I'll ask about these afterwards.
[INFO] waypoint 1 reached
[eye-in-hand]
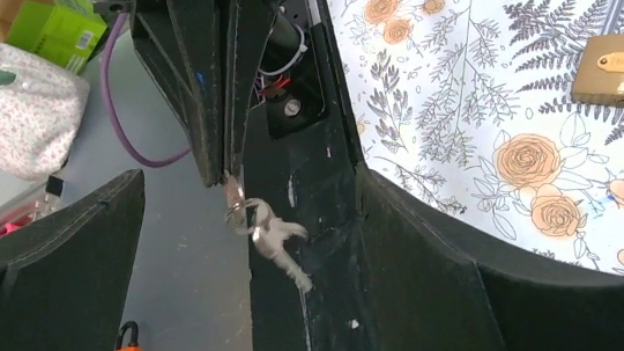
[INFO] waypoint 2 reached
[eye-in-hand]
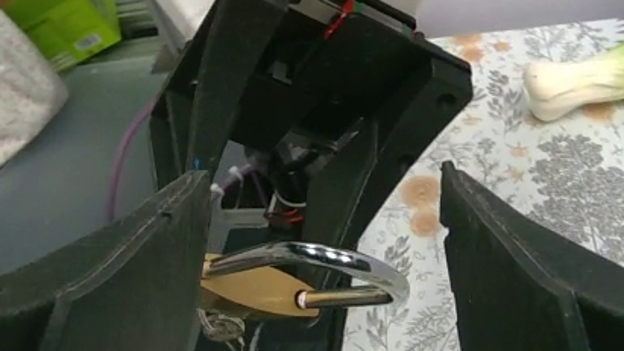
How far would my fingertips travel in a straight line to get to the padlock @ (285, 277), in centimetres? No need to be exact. 10 cm
